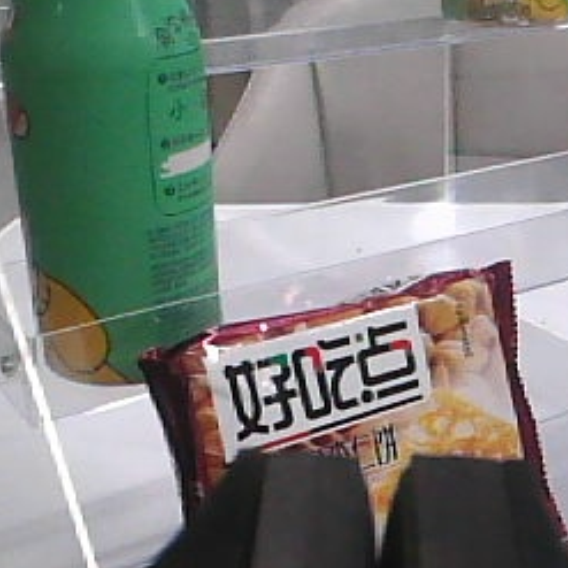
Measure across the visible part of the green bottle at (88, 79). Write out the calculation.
Physical size ~ 6.3 cm
Edges: (5, 88), (204, 67)
Size in the image = sqrt((204 - 5)**2 + (88 - 67)**2) = 200 px
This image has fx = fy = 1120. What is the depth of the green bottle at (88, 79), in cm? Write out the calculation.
Depth = focal length * physical size / size in the image = 1120 * 6.3 / 200 = 35.3 cm
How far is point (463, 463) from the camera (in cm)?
11.2
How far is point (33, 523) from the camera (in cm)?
49.5
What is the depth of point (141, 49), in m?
0.354
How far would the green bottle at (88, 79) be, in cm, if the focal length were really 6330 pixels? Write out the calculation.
Depth = focal length * physical size / size in the image = 6330 * 6.3 / 200 = 199.4 cm
